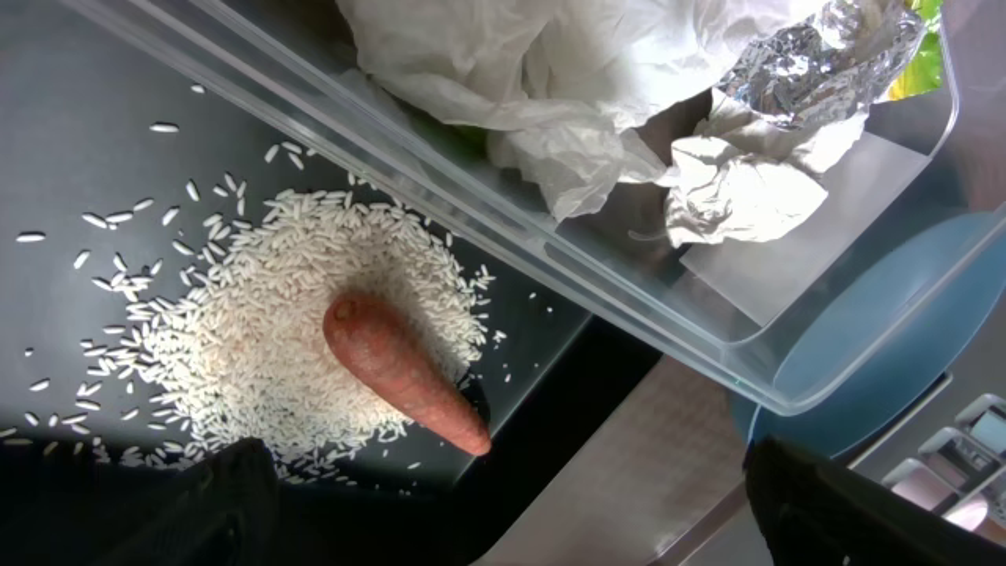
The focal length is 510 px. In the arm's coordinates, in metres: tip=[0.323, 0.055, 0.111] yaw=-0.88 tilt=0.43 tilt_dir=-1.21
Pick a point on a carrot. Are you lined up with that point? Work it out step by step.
Carrot: pixel (371, 340)
Going straight down, the gripper lands at: (375, 208)
Offset right in the picture ≈ -0.012 m
Offset up in the picture ≈ -0.037 m
Picture right, in the arm's axes = (cos(yaw), sin(yaw)) = (cos(-0.88), sin(-0.88)) = (0.637, -0.771)
Picture up, in the arm's axes = (-sin(yaw), cos(yaw)) = (0.771, 0.637)
Move = offset right × picture right + offset up × picture up = -0.012 × (0.637, -0.771) + (-0.037) × (0.771, 0.637) = (-0.036, -0.014) m
Target = tip + move = (0.323, 0.055) + (-0.036, -0.014) = (0.287, 0.041) m
Length of the move = √((-0.036)² + (-0.014)²) = 0.039 m
Lined up (within 0.02 m)? 0.039 ≥ 0.02, so no
